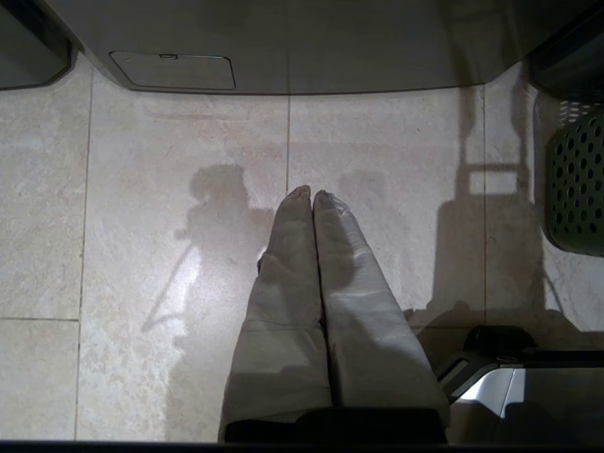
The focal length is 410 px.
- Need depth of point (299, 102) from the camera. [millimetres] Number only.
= 697
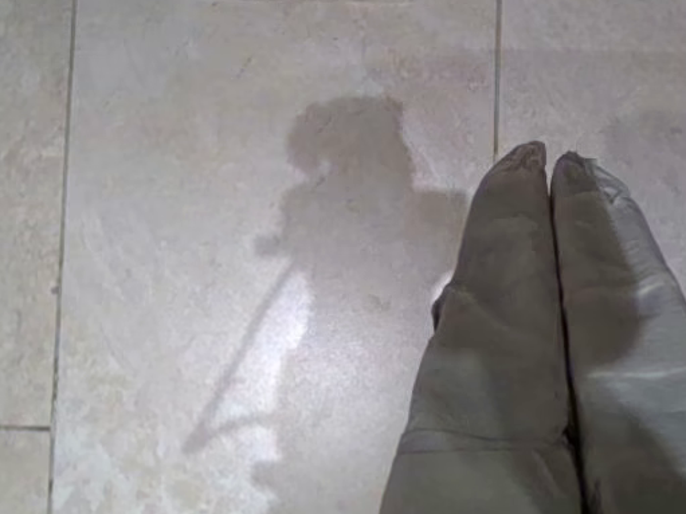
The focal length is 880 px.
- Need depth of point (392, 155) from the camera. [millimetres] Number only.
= 685
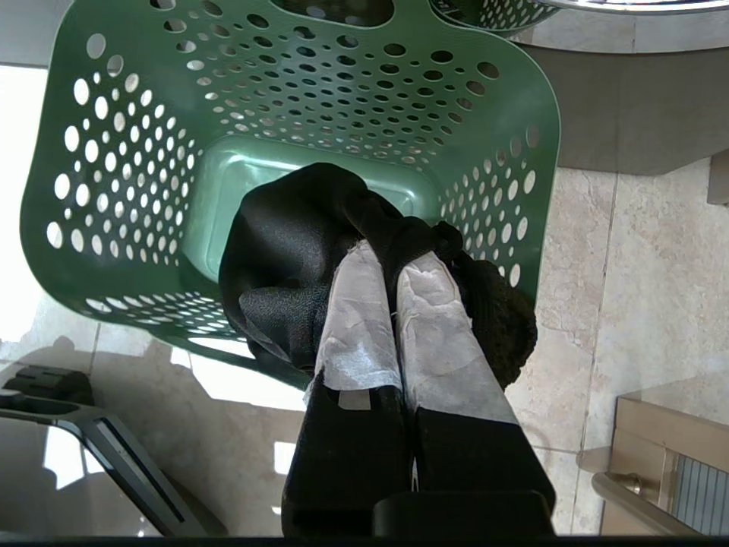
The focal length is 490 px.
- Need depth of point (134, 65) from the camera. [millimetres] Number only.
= 431
